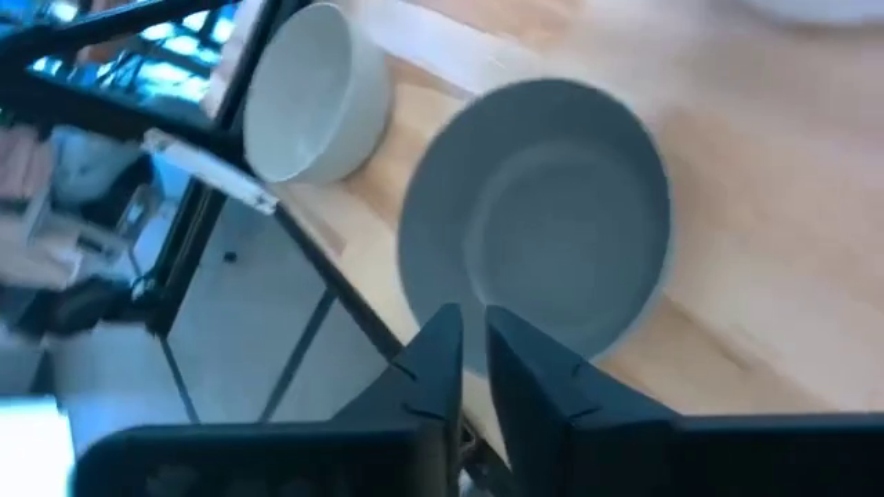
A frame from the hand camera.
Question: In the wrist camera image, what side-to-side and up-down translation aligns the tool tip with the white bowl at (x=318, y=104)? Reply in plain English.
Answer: For the TCP to aim directly at the white bowl at (x=318, y=104), the required in-plane correction is 13.4 cm to the left and 3.3 cm up.

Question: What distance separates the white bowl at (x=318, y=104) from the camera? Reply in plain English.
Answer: The depth of the white bowl at (x=318, y=104) is 45.0 cm.

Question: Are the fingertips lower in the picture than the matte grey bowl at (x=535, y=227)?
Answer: Yes.

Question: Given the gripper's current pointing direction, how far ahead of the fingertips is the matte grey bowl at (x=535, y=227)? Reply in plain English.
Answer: Along the tool axis, the matte grey bowl at (x=535, y=227) sits beyond the tool tip by 17.7 cm.

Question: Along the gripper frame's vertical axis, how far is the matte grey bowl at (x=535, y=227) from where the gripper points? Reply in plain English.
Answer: The gripper's vertical error to the matte grey bowl at (x=535, y=227), expressed in its own frame, is 3.3 cm down.

